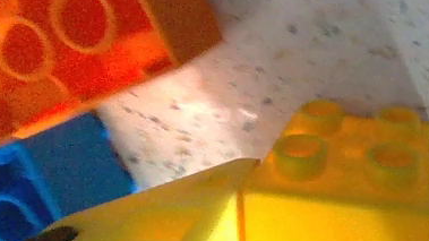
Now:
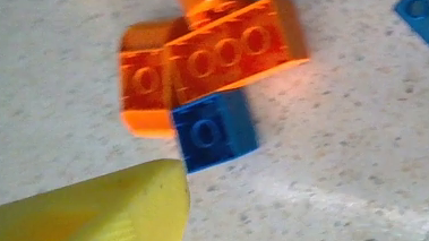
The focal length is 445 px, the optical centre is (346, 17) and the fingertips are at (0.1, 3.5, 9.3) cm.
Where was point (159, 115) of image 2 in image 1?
out of view
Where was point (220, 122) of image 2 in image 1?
[34, 197]
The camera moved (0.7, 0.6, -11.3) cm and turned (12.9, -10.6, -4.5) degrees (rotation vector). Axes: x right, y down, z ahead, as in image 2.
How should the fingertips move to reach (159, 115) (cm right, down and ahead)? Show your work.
Match in image 1: out of view, so can't triangulate
Estimated depth ≈ 21.9 cm
Right of the camera = (x − centre x) × depth ÷ focal length = (159 − 346) × 21.9 ÷ 445 = -9.2 cm
Down from the camera = (y − centre y) × depth ÷ focal length = (115 − 17) × 21.9 ÷ 445 = 4.8 cm
Offset = (right, down, depth) − fingertips = (-9.2, 4.8, 21.9) − (0.1, 3.5, 9.3) = (-9.3, 1.3, 12.6) cm
Between the fingers? no
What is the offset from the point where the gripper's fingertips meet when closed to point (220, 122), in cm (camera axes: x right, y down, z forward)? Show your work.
Match in image 1: (34, 197)
Lens distortion: small
Corrected for the turn = (34, 197) rotated by (-12.9, 10.6, 4.5) degrees = (101, 275)
Disparity in y = 275 − 122 = 153 px
Pixels from centre = 275 − 17 = 258 px
Depth = (focal length × move down − pixels from centre × move ahead) ÷ disparity = (445 × 0.6 − 258 × (-11.3)) ÷ 153 = (267 − (-2915.4)) ÷ 153 = 3182.4 ÷ 153 = 20.8 cm
Right of the camera = (x − centre x) × depth ÷ focal length = (220 − 346) × 20.8 ÷ 445 = -5.9 cm
Down from the camera = (y − centre y) × depth ÷ focal length = (122 − 17) × 20.8 ÷ 445 = 4.9 cm
Offset = (right, down, depth) − fingertips = (-5.9, 4.9, 20.8) − (0.1, 3.5, 9.3) = (-6.0, 1.4, 11.5) cm
Between the fingers? no
